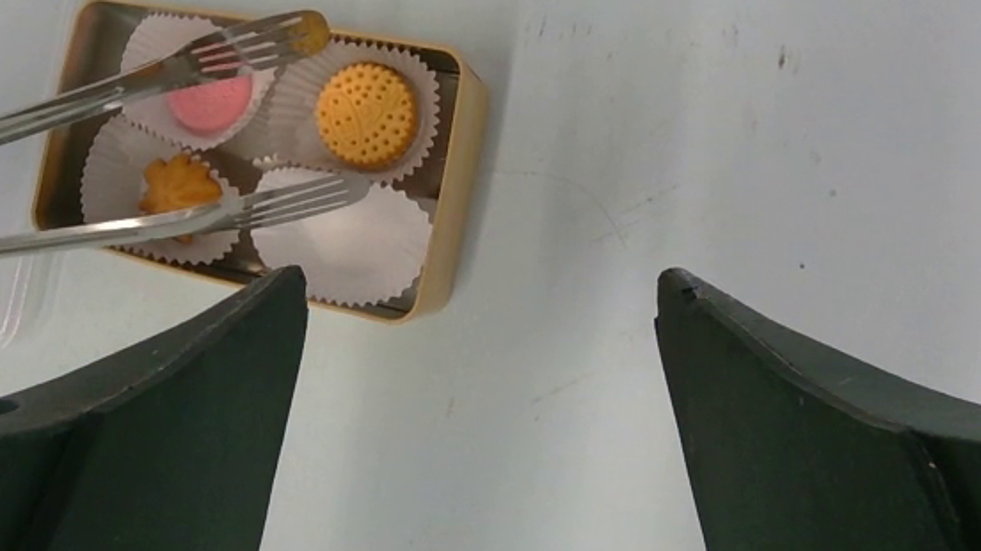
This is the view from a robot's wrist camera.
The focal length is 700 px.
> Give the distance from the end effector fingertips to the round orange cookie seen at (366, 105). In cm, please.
About 18.8 cm.
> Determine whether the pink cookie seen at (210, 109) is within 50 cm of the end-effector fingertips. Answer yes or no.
Yes
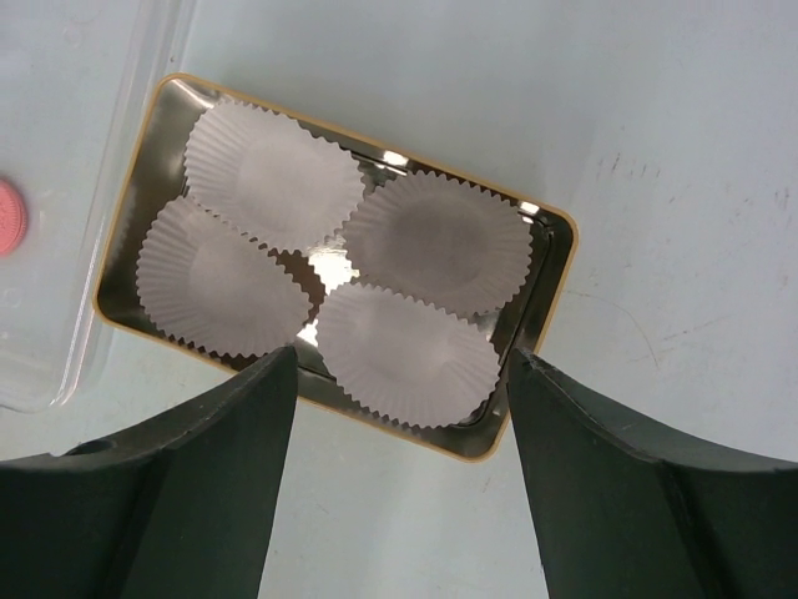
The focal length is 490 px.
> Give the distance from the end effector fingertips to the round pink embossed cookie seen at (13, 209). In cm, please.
About 24.4 cm.
